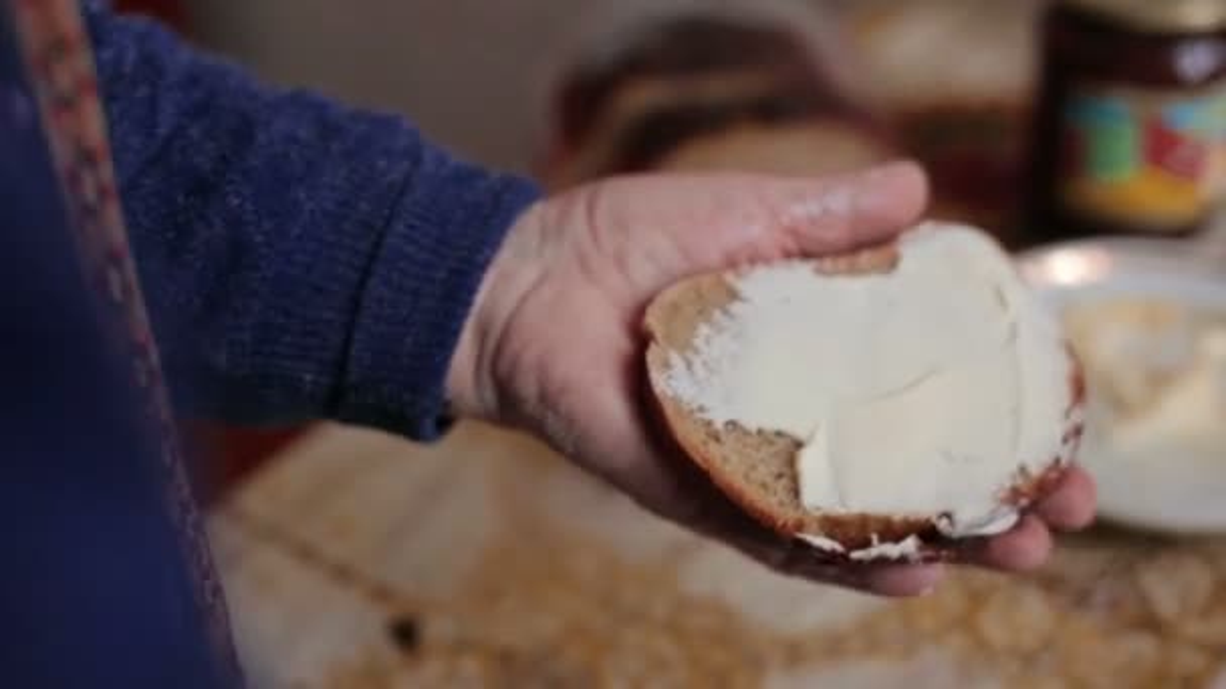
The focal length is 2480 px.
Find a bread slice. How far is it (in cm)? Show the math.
Location: (779, 450)
Edge pixels: (650, 373), (1077, 430)
Size in pixels = √((1077 − 650)² + (430 − 373)²) = 431 px
Physical size ≈ 10.5 cm
Depth = focal length × physical size ÷ size in pixels = 2480 × 10.5 ÷ 431 = 60.4 cm
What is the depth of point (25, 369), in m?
0.414
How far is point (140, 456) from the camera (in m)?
0.429
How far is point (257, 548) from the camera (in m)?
0.741
